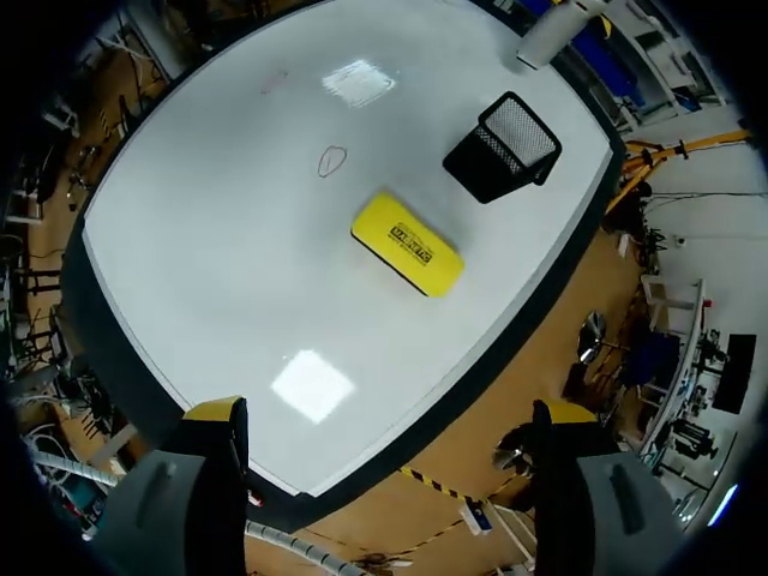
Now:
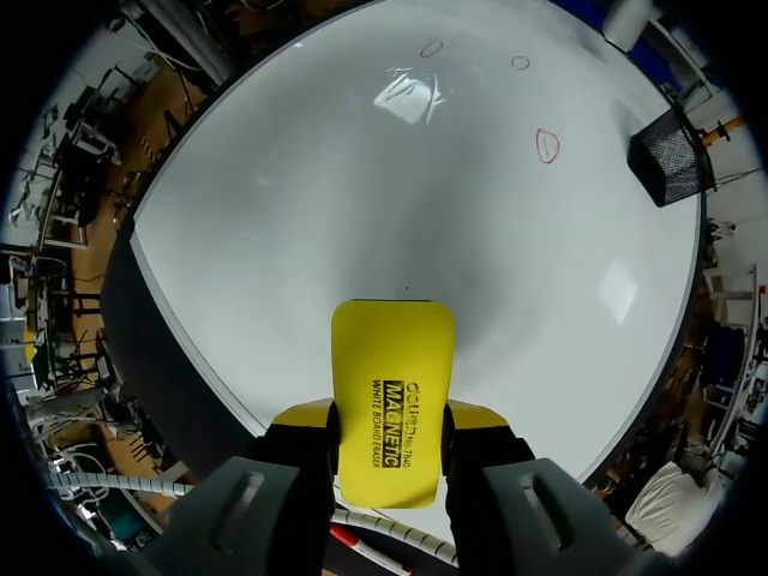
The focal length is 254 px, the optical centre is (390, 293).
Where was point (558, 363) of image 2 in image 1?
[312, 332]
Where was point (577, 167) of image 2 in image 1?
[358, 175]
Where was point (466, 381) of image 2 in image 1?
[243, 333]
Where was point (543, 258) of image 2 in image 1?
[297, 253]
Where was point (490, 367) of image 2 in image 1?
[257, 327]
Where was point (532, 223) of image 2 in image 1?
[292, 228]
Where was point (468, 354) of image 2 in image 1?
[243, 316]
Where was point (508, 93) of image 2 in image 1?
[316, 116]
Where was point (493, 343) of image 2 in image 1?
[258, 311]
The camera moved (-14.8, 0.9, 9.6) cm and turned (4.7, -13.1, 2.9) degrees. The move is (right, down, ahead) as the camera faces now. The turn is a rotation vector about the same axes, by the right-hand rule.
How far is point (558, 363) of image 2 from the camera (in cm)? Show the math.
Same point in image 1: (312, 332)
Lens distortion: too large to triangulate
Depth by eye ≈ 15.7 cm
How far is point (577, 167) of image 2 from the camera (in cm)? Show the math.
Same point in image 1: (358, 175)
Lens distortion: too large to triangulate
Depth by eye ≈ 15.7 cm
